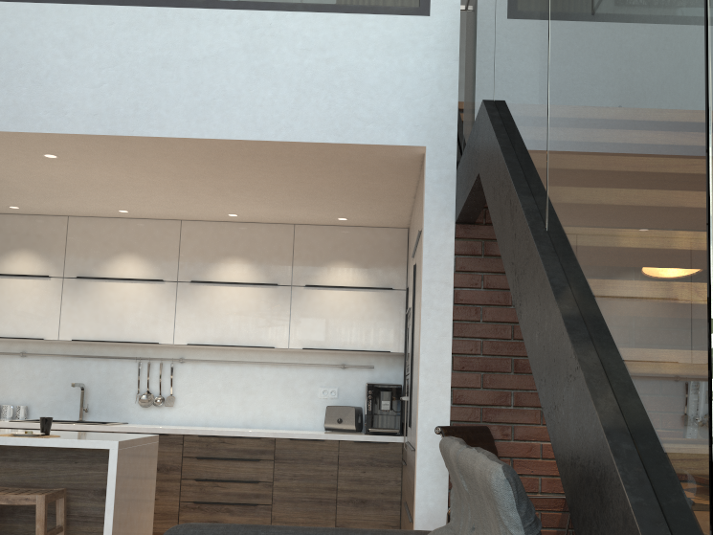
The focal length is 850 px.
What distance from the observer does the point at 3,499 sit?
13.0 ft

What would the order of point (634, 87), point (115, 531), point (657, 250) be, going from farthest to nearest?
point (115, 531), point (634, 87), point (657, 250)

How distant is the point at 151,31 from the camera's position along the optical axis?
4.50 meters

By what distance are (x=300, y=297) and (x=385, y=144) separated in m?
2.23

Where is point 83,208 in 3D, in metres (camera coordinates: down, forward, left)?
(-0.43, 6.20, 1.98)

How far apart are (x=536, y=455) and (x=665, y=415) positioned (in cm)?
301

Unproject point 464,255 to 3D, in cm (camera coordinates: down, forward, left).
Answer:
(-6, 429, -55)

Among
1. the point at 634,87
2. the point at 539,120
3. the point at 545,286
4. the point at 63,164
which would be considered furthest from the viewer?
the point at 63,164

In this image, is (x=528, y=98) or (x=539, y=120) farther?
(x=528, y=98)

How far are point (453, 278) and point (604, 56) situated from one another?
2639 mm

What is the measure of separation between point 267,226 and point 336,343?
1029 millimetres

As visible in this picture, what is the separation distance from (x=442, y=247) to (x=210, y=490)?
273cm

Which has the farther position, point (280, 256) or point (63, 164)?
point (280, 256)

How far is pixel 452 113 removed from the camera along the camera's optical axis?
4398 millimetres

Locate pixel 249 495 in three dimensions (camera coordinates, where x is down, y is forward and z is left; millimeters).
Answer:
(1591, 5888, 749)

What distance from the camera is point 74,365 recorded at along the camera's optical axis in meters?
6.64

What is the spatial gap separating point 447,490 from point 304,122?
199 centimetres

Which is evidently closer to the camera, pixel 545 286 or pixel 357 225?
pixel 545 286

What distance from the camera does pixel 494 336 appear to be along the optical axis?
13.8ft

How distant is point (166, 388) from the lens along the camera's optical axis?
6.60 metres

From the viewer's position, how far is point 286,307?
20.8 feet

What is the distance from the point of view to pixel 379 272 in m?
6.38

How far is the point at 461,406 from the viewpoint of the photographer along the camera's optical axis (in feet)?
13.7
